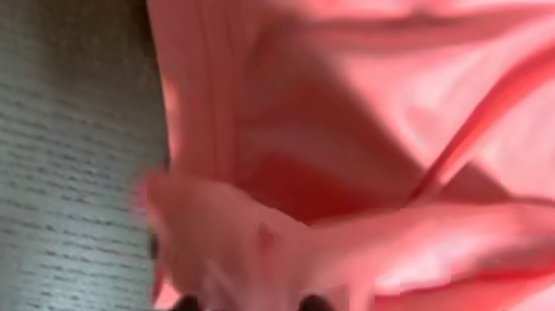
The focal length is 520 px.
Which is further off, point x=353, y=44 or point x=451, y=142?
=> point x=451, y=142
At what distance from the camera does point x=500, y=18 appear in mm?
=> ~162 mm
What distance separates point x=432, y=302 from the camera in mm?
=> ~201 mm
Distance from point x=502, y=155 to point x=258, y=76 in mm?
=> ~96 mm
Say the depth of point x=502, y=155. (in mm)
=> ~185 mm
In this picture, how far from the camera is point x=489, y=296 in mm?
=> ~206 mm
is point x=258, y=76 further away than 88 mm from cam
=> yes
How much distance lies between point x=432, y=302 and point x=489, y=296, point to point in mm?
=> ~24 mm
